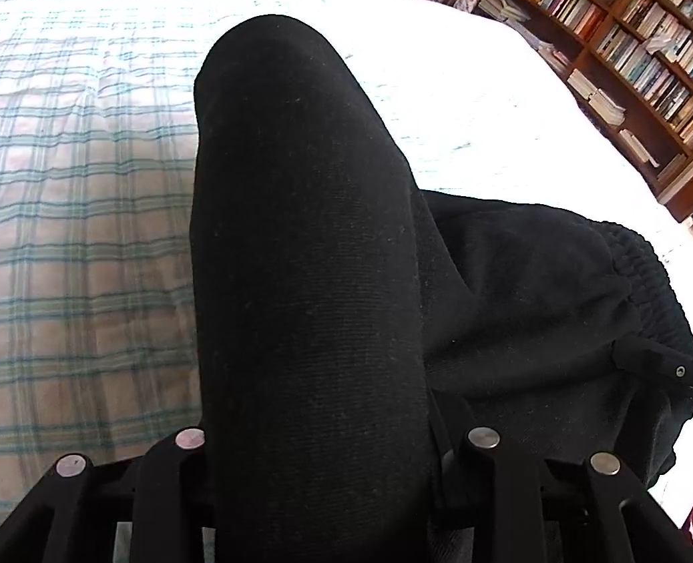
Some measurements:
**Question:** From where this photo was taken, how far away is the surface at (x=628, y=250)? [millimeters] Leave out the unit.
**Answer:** 192

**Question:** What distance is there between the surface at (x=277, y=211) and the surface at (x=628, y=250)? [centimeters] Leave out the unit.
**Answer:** 20.3

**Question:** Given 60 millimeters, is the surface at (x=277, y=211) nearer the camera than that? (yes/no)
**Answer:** No

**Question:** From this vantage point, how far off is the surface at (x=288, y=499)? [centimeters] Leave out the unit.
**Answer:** 6.5

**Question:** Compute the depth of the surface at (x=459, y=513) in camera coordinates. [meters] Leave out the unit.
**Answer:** 0.070

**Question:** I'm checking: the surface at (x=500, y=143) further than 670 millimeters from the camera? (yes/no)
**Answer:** No

